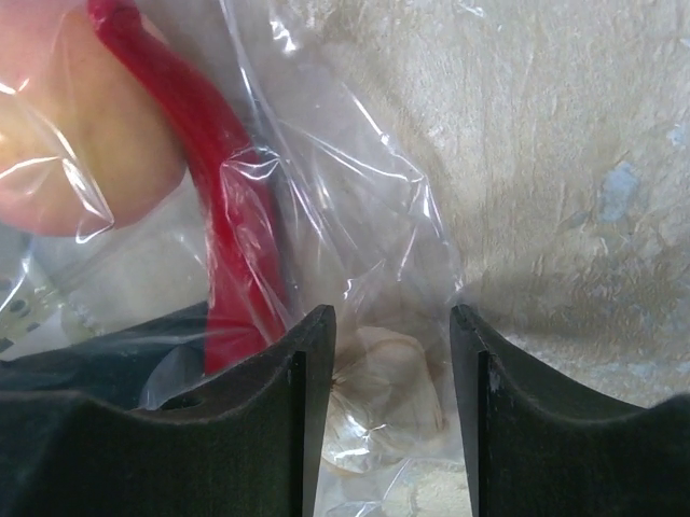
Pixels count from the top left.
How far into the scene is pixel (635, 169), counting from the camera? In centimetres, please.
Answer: Depth: 10.4cm.
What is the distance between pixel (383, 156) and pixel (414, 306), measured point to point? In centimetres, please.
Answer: Approximately 5.0cm.
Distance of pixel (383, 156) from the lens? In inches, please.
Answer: That's 5.4in.
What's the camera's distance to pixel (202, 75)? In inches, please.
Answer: It's 5.9in away.
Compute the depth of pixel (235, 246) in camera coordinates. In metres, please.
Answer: The depth is 0.168m.
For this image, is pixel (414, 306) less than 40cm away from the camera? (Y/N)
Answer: Y.
